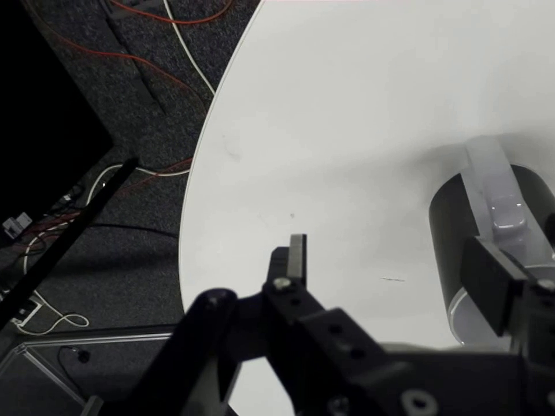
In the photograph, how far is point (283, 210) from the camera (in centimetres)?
34.5

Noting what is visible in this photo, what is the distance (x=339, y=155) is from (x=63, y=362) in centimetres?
228.2

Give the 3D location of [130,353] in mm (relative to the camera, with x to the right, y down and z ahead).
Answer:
(-667, 667, 1998)

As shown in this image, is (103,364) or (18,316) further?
(103,364)

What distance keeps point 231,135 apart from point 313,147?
60mm

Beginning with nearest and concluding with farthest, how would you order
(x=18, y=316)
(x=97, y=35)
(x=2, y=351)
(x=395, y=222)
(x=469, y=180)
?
(x=469, y=180) < (x=395, y=222) < (x=97, y=35) < (x=18, y=316) < (x=2, y=351)

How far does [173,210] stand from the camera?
1.369 m

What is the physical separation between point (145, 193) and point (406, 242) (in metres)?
1.133

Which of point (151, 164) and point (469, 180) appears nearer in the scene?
point (469, 180)

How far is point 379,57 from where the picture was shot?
0.835 ft

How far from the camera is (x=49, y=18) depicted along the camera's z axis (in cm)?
107.6

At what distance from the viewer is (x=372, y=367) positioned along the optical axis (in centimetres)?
8.4

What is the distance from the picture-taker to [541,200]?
24.0cm

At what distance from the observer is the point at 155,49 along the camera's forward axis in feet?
3.496

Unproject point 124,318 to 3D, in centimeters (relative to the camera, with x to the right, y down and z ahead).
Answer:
(-63.5, 46.0, 181.9)

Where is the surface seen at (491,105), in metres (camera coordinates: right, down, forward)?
(0.135, -0.065, 0.257)

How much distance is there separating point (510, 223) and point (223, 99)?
197 millimetres

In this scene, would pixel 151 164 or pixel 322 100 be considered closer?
pixel 322 100

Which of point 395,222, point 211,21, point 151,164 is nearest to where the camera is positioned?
point 395,222

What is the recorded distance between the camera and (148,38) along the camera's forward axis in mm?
1053

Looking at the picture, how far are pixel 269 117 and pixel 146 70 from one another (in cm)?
91.8

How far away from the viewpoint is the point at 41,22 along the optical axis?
1086 mm

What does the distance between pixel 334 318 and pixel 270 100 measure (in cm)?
21.3
